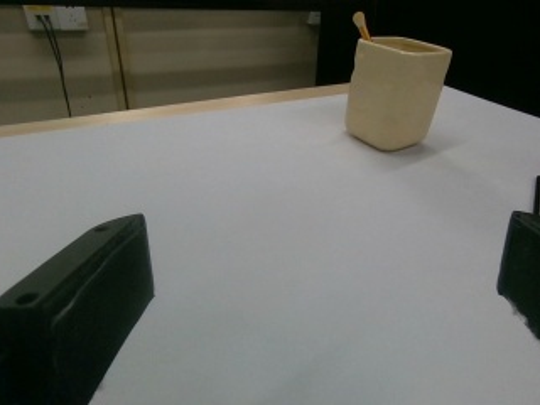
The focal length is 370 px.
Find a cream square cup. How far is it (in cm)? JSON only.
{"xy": [400, 64], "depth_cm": 36.5}
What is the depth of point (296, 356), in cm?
19.4
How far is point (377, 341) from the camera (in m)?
0.21
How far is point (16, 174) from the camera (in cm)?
31.5
